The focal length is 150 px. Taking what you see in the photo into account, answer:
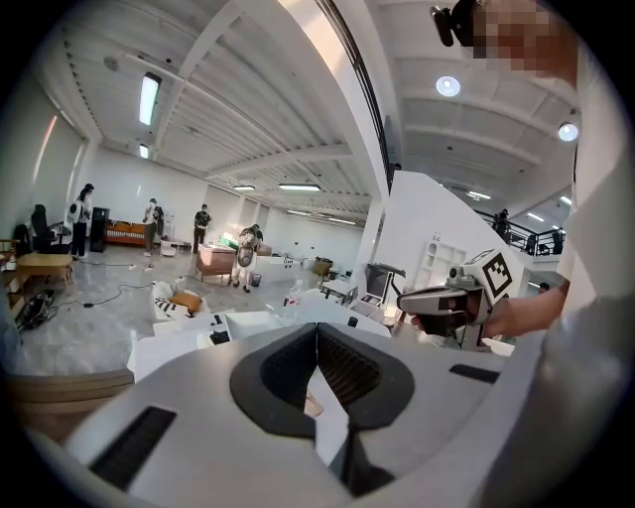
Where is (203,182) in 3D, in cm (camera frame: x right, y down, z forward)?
(-390.8, -241.4, 419.7)

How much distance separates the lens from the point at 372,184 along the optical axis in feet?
7.572

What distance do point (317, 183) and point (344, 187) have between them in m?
0.650

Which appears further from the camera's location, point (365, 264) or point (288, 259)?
point (288, 259)

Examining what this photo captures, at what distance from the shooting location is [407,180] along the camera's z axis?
3.469 meters

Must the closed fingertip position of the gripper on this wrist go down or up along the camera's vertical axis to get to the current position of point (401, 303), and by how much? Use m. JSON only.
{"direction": "down", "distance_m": 0.027}

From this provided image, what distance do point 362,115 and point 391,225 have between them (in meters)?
2.858

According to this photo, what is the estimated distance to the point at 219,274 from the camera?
312.5cm

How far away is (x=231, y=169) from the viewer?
132.72 inches

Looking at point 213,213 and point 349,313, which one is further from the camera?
point 213,213

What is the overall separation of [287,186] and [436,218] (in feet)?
12.146

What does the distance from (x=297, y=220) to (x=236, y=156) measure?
376.8 centimetres

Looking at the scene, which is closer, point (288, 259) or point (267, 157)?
point (267, 157)

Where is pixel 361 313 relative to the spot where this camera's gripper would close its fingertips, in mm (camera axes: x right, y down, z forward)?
(606, 789, 1804)

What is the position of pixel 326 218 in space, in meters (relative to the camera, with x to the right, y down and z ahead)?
(0.402, -1.292, 5.795)

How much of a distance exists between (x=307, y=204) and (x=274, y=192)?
1333mm

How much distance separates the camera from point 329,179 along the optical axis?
3.160 metres

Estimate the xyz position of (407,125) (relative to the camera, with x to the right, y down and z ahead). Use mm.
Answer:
(2899, -4044, 3502)

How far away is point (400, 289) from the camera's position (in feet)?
7.740

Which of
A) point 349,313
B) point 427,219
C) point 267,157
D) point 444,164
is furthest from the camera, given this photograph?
point 444,164

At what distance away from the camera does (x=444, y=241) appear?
2.892 meters

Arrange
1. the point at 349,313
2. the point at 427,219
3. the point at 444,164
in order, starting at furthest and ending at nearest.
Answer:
1. the point at 444,164
2. the point at 427,219
3. the point at 349,313

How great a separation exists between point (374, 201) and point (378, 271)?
152.9cm

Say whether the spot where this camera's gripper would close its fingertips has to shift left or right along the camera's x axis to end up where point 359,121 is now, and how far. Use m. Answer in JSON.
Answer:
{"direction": "right", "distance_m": 0.411}

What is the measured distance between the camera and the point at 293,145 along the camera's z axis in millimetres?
2166

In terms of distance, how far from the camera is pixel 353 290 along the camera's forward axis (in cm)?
252.7

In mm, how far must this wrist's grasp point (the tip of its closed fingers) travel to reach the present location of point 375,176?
2410
